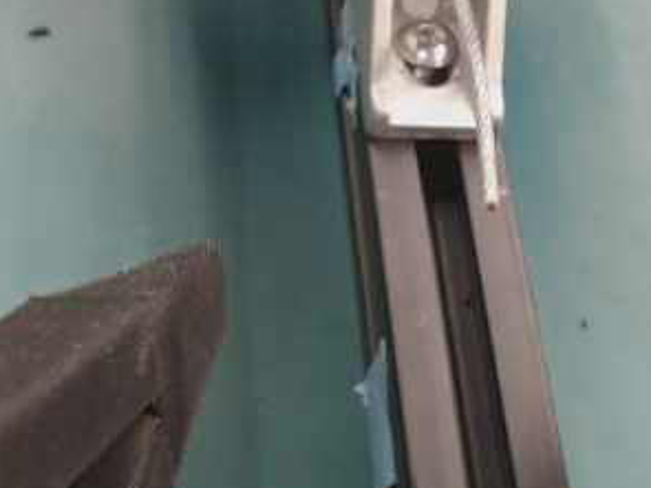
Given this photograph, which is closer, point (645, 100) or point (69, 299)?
point (69, 299)

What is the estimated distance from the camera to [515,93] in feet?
0.826

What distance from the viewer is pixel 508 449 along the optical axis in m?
0.168

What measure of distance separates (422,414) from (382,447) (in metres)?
0.011

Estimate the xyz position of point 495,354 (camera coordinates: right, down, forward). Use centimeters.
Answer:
(2.1, 1.4, 17.5)

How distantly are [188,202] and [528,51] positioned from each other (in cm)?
7.3

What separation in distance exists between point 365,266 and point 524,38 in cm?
8.6

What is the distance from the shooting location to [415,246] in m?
0.184

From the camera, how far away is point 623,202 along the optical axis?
9.48 inches

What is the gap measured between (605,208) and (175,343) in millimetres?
116

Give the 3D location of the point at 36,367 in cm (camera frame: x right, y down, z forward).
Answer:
(-2.4, 1.0, 11.8)

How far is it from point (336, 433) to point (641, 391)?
0.050 metres

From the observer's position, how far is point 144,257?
22.0cm

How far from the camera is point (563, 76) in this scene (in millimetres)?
256

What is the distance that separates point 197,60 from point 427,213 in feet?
0.233

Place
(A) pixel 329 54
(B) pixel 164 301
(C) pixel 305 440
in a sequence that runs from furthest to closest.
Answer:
1. (A) pixel 329 54
2. (C) pixel 305 440
3. (B) pixel 164 301

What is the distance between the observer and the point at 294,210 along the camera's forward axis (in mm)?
229

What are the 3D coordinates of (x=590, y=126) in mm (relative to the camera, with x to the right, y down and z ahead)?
(47, -21, 250)

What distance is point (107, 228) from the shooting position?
222 mm

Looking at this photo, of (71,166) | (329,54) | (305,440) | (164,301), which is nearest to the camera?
(164,301)

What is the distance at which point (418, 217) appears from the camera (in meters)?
0.186

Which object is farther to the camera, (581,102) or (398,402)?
(581,102)
